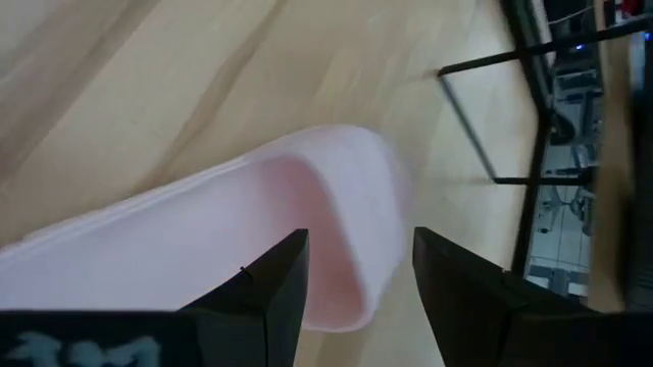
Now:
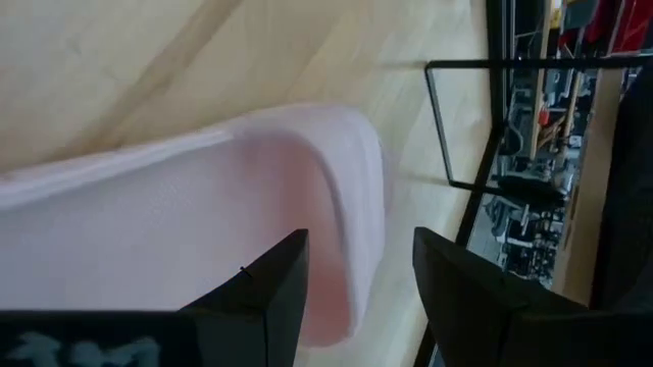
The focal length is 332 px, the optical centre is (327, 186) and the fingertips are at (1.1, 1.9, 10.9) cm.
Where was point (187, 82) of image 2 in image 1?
[215, 127]
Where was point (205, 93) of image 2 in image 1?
[231, 133]
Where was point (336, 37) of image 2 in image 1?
[337, 67]
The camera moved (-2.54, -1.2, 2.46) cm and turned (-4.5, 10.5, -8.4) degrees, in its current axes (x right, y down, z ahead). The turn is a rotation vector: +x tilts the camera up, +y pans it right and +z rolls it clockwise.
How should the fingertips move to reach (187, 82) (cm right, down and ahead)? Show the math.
Match in image 1: (215, 127)
Lens distortion: small
Corrected for the turn = (215, 127) rotated by (4.5, -10.5, 8.4) degrees = (152, 71)
Parallax in x = 152 − 187 = -35 px
Pixels from centre = 152 − 327 = -175 px
Depth = (focal length × move right − pixels from centre × move ahead) ÷ parallax = (332 × (-2.54) − (-175) × 2.46) ÷ (-35) = (-843.28 − (-430.5)) ÷ (-35) = -412.78 ÷ (-35) = 11.8 cm
Right of the camera = (x − centre x) × depth ÷ focal length = (187 − 327) × 11.8 ÷ 332 = -5.0 cm
Down from the camera = (y − centre y) × depth ÷ focal length = (82 − 186) × 11.8 ÷ 332 = -3.7 cm
Offset = (right, down, depth) − fingertips = (-5.0, -3.7, 11.8) − (1.1, 1.9, 10.9) = (-6.1, -5.6, 0.9) cm
Between the fingers? no
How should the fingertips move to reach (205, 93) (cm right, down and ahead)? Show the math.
Match in image 1: (231, 133)
Lens distortion: small
Corrected for the turn = (231, 133) rotated by (4.5, -10.5, 8.4) degrees = (170, 81)
Parallax in x = 170 − 205 = -35 px
Pixels from centre = 170 − 327 = -157 px
Depth = (focal length × move right − pixels from centre × move ahead) ÷ parallax = (332 × (-2.54) − (-157) × 2.46) ÷ (-35) = (-843.28 − (-386.22)) ÷ (-35) = -457.06 ÷ (-35) = 13.1 cm
Right of the camera = (x − centre x) × depth ÷ focal length = (205 − 327) × 13.1 ÷ 332 = -4.8 cm
Down from the camera = (y − centre y) × depth ÷ focal length = (93 − 186) × 13.1 ÷ 332 = -3.7 cm
Offset = (right, down, depth) − fingertips = (-4.8, -3.7, 13.1) − (1.1, 1.9, 10.9) = (-5.9, -5.6, 2.2) cm
Between the fingers? no
